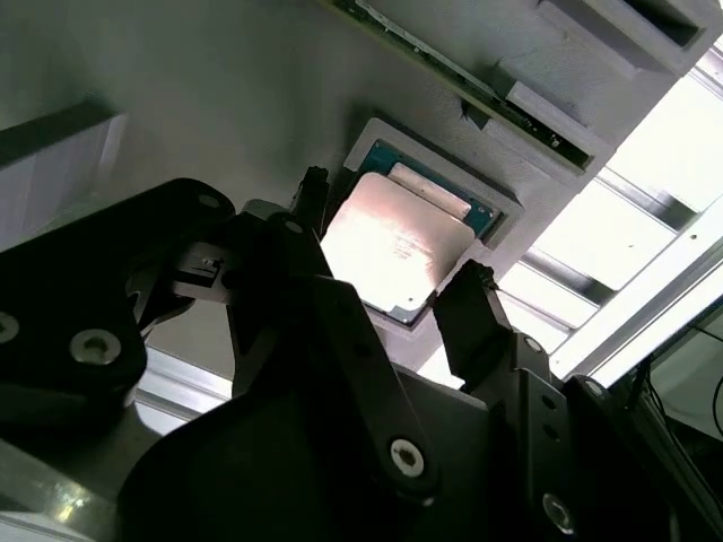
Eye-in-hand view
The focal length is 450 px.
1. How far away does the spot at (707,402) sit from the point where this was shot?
I'd estimate 117.2 centimetres.
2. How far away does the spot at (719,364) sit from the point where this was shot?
I'd estimate 109.5 centimetres.
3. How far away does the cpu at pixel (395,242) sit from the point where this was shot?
I'd estimate 14.7 centimetres.
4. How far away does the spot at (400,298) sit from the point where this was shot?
I'd estimate 15.9 centimetres.
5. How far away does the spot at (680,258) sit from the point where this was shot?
I'd estimate 17.1 centimetres.
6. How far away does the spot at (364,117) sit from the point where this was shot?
I'd estimate 14.1 centimetres.
